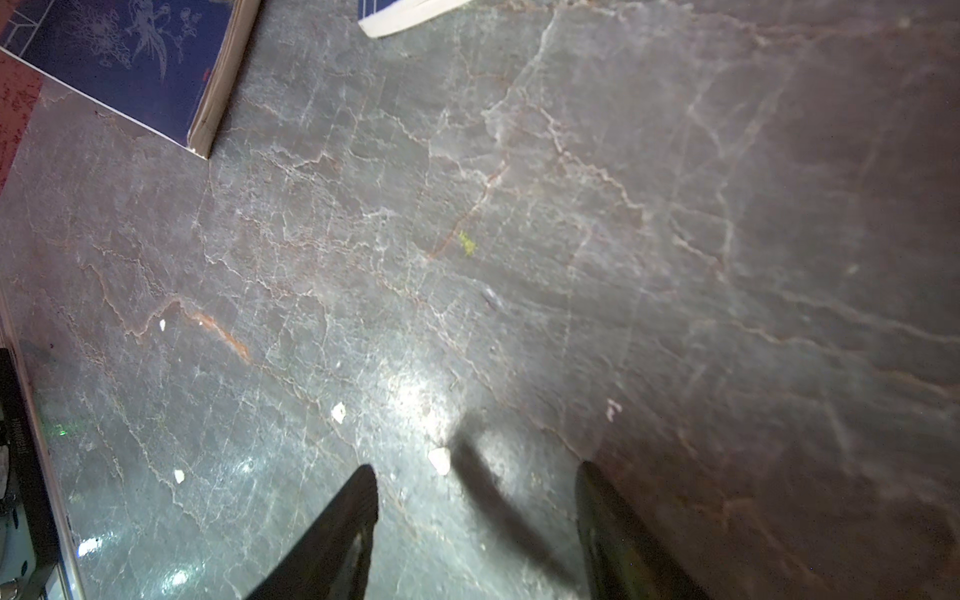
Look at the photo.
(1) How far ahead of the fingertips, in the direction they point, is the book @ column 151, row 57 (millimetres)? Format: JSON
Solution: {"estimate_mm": 161}
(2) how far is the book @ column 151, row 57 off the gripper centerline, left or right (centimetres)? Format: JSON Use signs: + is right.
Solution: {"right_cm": -18.4}
